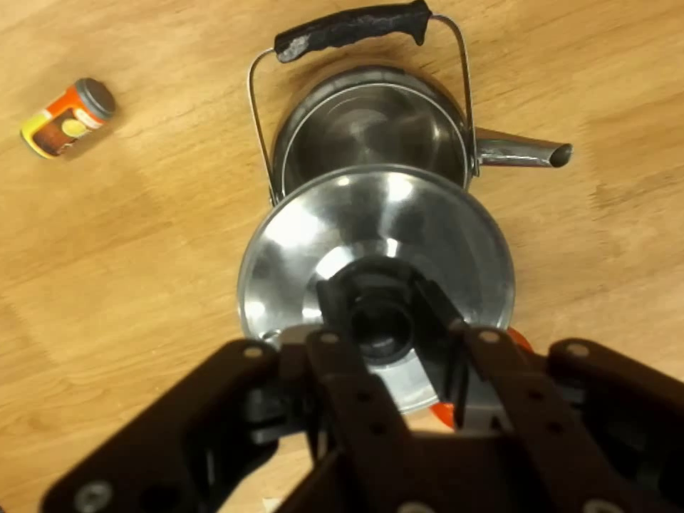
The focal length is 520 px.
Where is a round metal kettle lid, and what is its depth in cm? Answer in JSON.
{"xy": [438, 221], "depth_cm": 17.1}
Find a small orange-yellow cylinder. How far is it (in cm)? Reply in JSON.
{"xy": [68, 119], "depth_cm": 31.3}
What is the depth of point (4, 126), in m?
0.346
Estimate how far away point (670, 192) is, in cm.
34.1
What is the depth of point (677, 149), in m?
0.329
